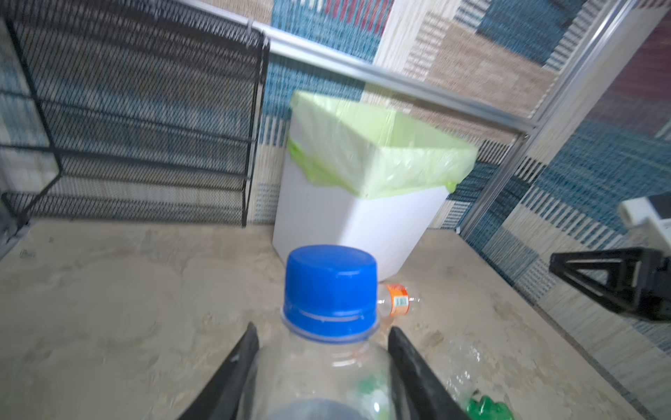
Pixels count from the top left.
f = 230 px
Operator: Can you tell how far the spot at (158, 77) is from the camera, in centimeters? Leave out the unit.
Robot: 40
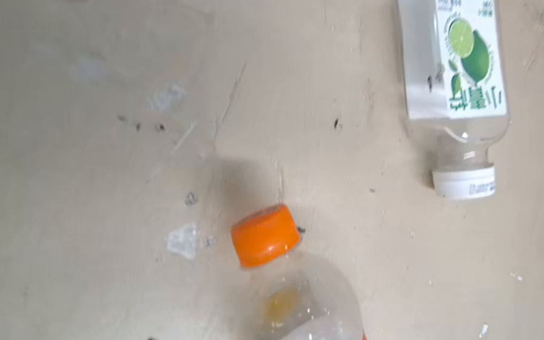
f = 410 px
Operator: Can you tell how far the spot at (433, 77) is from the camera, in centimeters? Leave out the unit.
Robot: 23
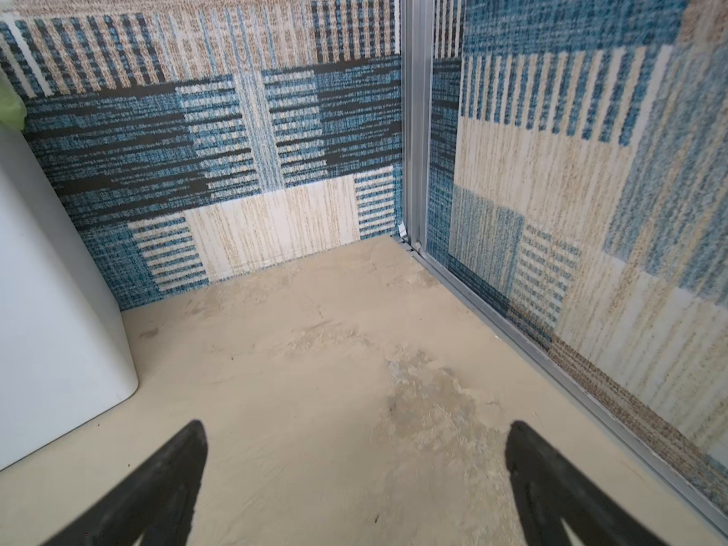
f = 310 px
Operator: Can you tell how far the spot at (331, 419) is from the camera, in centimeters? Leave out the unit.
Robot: 28
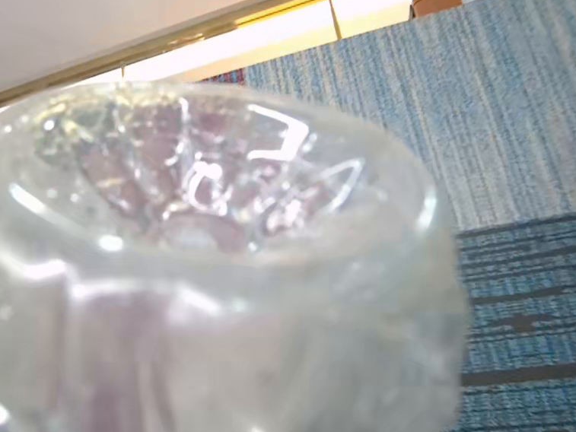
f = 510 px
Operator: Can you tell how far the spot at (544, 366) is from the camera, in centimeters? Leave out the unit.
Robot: 51
